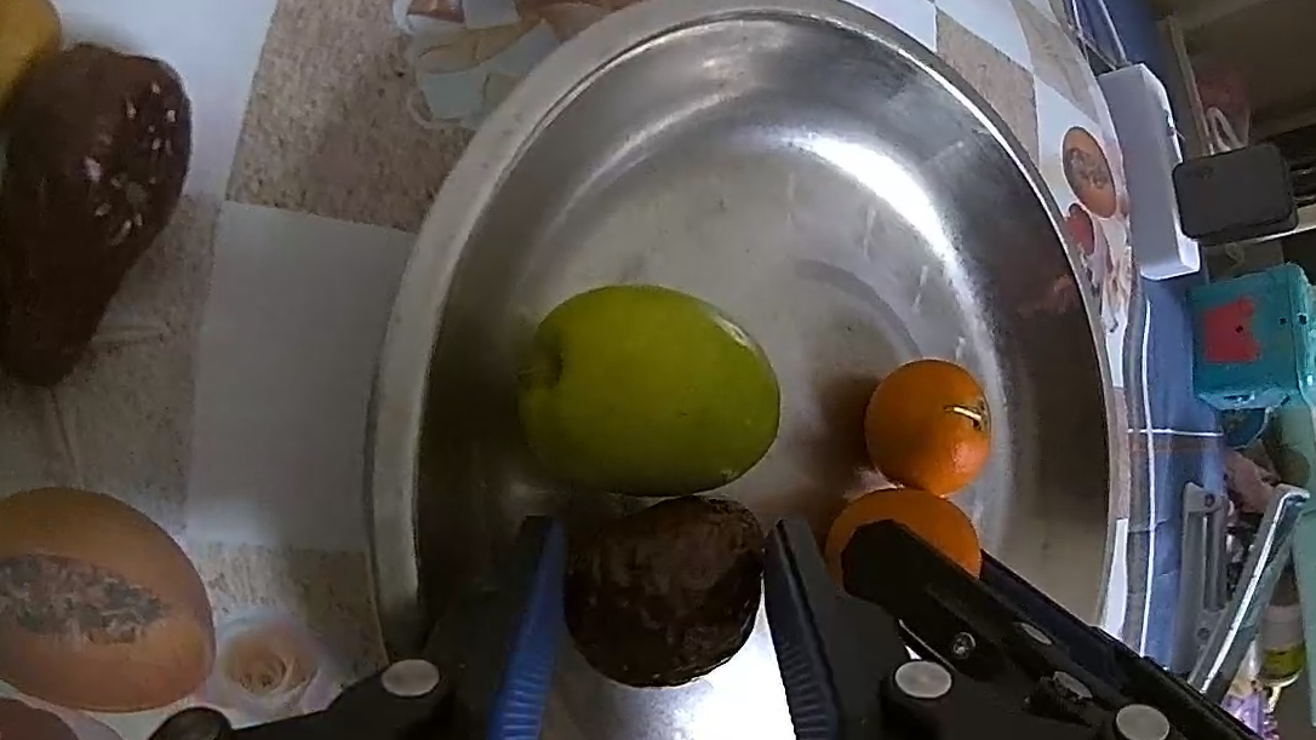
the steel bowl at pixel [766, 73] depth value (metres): 0.173
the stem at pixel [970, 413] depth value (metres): 0.174
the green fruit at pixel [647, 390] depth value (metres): 0.126
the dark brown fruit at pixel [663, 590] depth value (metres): 0.115
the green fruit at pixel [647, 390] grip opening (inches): 2.0
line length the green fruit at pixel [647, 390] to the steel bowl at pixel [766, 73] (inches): 3.7
